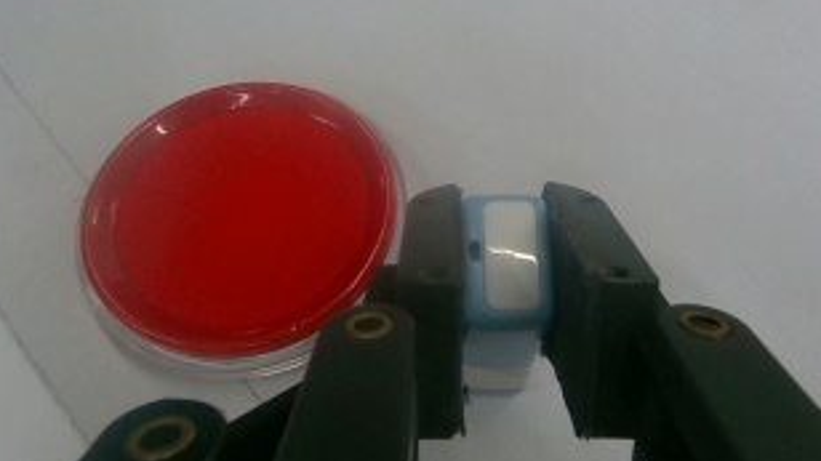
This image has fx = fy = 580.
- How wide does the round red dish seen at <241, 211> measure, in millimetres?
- It measures about 74 mm.
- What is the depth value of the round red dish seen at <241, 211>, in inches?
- Roughly 5.7 in.
